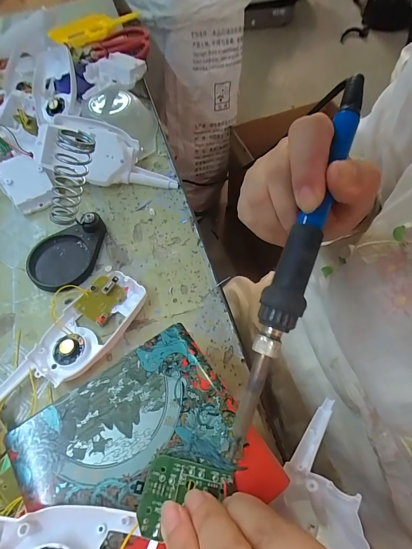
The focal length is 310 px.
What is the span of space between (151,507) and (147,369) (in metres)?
0.067

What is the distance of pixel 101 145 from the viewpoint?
1.181ft

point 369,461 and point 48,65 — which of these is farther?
point 48,65

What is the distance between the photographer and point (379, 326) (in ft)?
0.729

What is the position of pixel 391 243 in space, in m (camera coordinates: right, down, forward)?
(0.133, -0.022, 0.223)

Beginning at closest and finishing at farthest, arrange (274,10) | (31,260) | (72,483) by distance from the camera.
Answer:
(72,483), (31,260), (274,10)

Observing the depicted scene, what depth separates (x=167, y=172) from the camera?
1.279 ft

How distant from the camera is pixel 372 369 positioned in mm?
226

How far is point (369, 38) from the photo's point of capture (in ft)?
5.900

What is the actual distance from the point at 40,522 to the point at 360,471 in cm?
25.7

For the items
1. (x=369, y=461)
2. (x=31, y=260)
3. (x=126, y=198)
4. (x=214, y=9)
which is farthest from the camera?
(x=214, y=9)

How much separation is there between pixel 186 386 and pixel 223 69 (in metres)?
0.868

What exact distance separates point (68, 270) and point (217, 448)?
237mm

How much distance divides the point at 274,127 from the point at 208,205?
333 millimetres

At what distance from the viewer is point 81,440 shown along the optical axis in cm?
16.9

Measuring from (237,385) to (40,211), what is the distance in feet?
0.987

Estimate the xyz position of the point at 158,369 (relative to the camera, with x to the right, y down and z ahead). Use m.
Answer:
(-0.028, 0.057, 0.185)

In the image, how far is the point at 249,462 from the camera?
0.163 meters

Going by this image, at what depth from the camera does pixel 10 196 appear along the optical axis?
36.4cm

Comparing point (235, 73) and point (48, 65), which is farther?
point (235, 73)

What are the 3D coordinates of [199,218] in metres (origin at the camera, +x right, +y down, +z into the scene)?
(-0.023, -0.206, 1.147)

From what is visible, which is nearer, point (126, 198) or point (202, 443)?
point (202, 443)

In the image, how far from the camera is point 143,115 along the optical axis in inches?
16.80
